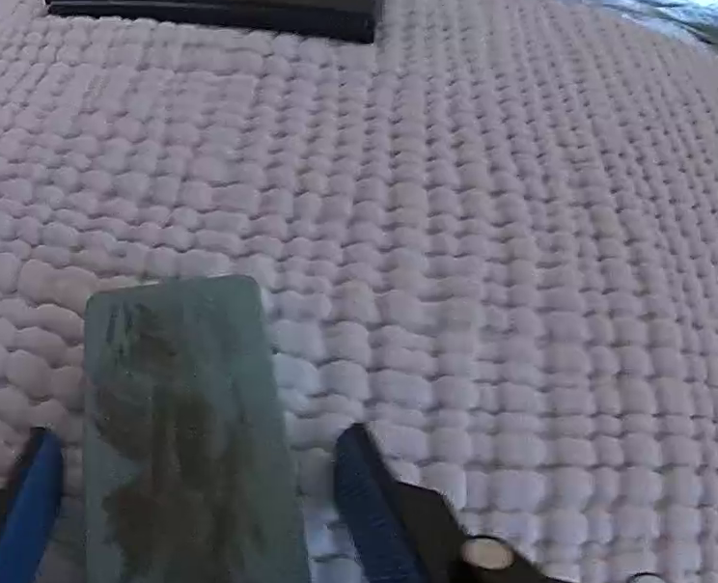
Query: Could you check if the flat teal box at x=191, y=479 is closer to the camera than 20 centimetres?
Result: yes
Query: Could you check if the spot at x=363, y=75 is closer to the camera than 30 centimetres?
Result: yes
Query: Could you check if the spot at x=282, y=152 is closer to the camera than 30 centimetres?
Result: yes
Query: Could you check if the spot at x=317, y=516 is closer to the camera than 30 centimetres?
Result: yes
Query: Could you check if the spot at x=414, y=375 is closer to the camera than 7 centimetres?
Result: no
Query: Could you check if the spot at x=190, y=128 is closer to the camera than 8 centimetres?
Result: no
